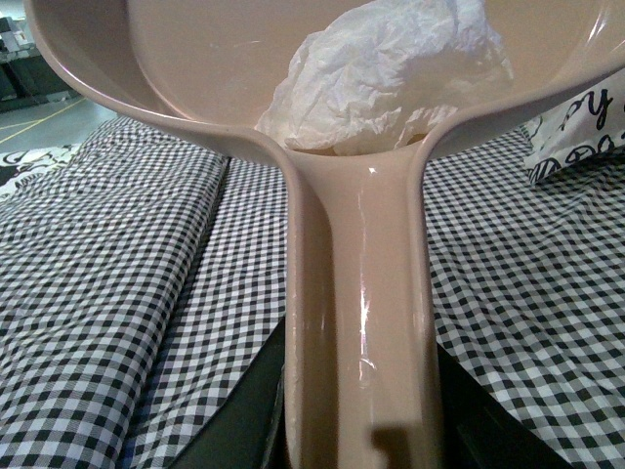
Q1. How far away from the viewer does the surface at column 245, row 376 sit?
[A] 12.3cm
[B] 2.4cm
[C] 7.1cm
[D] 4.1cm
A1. C

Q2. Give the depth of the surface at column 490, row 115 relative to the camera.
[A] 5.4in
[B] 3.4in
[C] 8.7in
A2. B

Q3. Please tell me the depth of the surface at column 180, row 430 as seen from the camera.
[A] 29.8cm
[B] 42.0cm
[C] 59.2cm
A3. B

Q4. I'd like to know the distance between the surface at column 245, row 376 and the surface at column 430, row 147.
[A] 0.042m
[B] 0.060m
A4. B

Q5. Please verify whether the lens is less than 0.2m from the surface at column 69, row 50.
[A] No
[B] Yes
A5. B

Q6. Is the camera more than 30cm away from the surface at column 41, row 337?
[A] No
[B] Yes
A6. B

